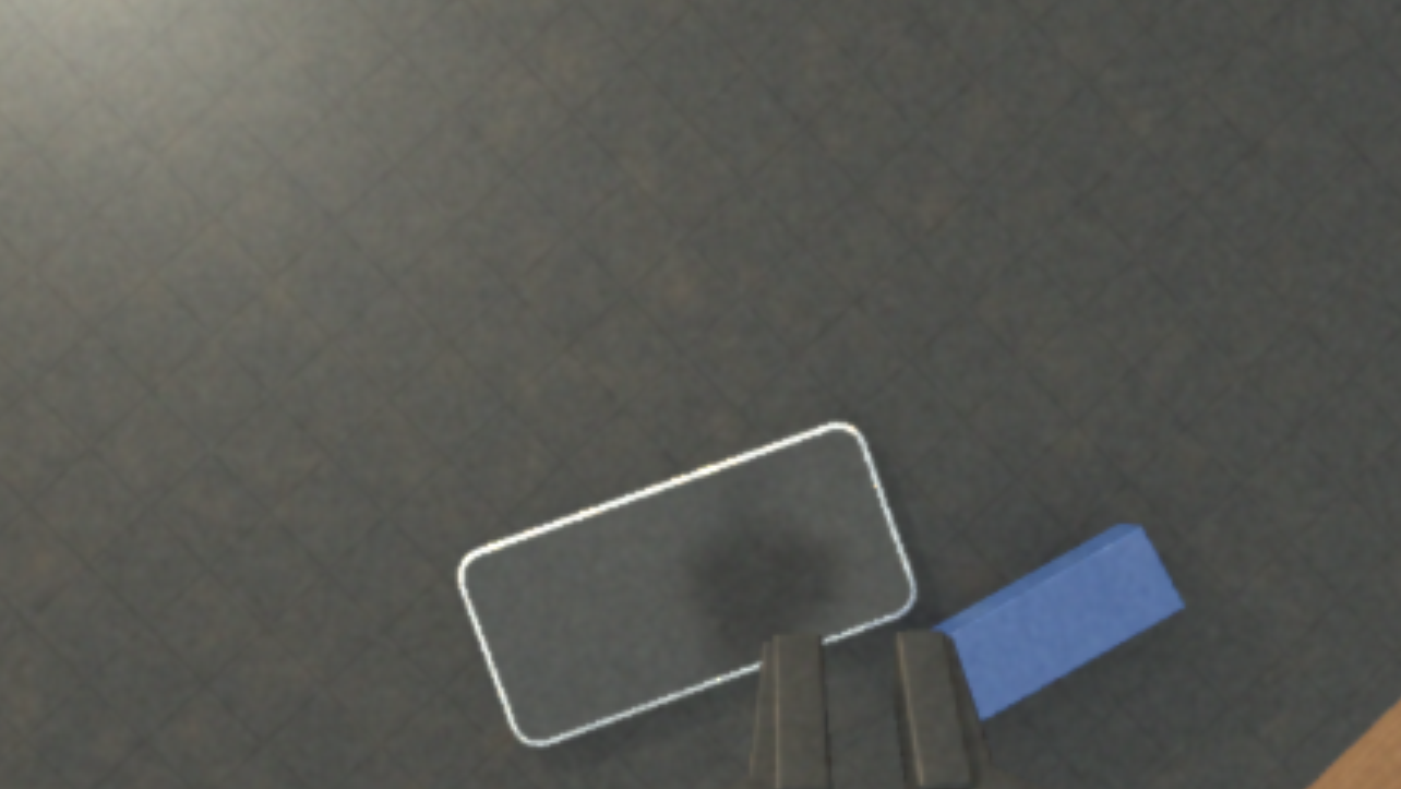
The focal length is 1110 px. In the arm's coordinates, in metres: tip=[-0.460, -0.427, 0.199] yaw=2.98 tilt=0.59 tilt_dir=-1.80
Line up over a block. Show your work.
Block: pixel (1062, 617)
Spot straight below the gripper: (783, 547)
Error right in the picture ≈ 0.100 m
Error up in the picture ≈ -0.027 m
Picture right, in the arm's axes = (cos(yaw), sin(yaw)) = (cos(2.98), sin(2.98)) = (-0.987, 0.161)
Picture up, in the arm's axes = (-sin(yaw), cos(yaw)) = (-0.161, -0.987)
Move = error right · picture right + error up · picture up = 0.100 · (-0.987, 0.161) + (-0.027) · (-0.161, -0.987) = (-0.094, 0.043) m
Target = tip + move = (-0.460, -0.427) + (-0.094, 0.043) = (-0.554, -0.384) m
Distance to move = √((-0.094)² + 0.043²) = 0.103 m
Lined up before moving (within 0.02 m)? 0.103 ≥ 0.02, so no
